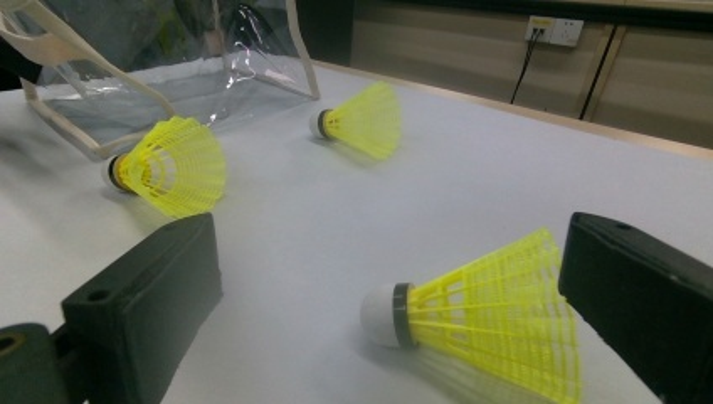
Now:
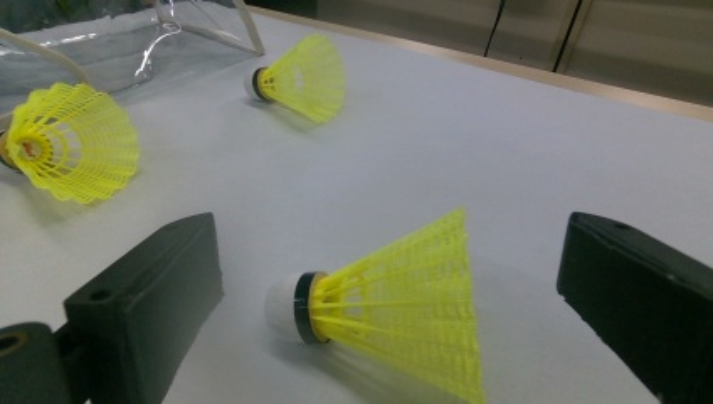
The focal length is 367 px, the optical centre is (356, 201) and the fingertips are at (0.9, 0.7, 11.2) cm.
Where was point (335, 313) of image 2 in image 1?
[431, 318]
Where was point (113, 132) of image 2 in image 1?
[205, 160]
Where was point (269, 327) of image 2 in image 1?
[366, 331]
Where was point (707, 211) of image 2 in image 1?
out of view
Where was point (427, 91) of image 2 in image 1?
[474, 135]
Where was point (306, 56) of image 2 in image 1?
[369, 100]
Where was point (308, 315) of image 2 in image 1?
[406, 319]
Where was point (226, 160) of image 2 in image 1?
[299, 189]
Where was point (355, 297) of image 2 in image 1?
[449, 303]
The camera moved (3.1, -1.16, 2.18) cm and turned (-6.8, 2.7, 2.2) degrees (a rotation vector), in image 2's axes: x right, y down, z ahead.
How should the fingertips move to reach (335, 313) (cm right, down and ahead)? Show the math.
Same point in image 1: (431, 318)
Lens distortion: small
Without the rotation = (431, 318) rotated by (6.8, -2.7, -2.2) degrees = (415, 268)
Shift in x = 415 − 335 = 80 px
Pixels from centre = 415 − 356 = 59 px
Depth = (focal length × move right − pixels from centre × move ahead) / shift = (367 × 3.1 − 59 × 2.18) / 80 = (1137.7 − 128.62) / 80 = 1009.08 / 80 = 12.6 cm
Right of the camera = (x − centre x) × depth / focal length = (335 − 356) × 12.6 / 367 = -0.7 cm
Down from the camera = (y − centre y) × depth / focal length = (313 − 201) × 12.6 / 367 = 3.8 cm
Offset = (right, down, depth) − fingertips = (-0.7, 3.8, 12.6) − (0.9, 0.7, 11.2) = (-1.6, 3.1, 1.4) cm
Between the fingers? no
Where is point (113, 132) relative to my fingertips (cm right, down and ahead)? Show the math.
Same point in image 1: (205, 160)
Lens distortion: small
Without the rotation = (205, 160) rotated by (6.8, -2.7, -2.2) degrees = (179, 120)
Shift in x = 179 − 113 = 66 px
Pixels from centre = 179 − 356 = -177 px
Depth = (focal length × move right − pixels from centre × move ahead) / shift = (367 × 3.1 − (-177) × 2.18) / 66 = (1137.7 − (-385.86)) / 66 = 1523.56 / 66 = 23.1 cm
Right of the camera = (x − centre x) × depth / focal length = (113 − 356) × 23.1 / 367 = -15.3 cm
Down from the camera = (y − centre y) × depth / focal length = (132 − 201) × 23.1 / 367 = -4.3 cm
Offset = (right, down, depth) − fingertips = (-15.3, -4.3, 23.1) − (0.9, 0.7, 11.2) = (-16.2, -5.0, 11.9) cm
Between the fingers? no
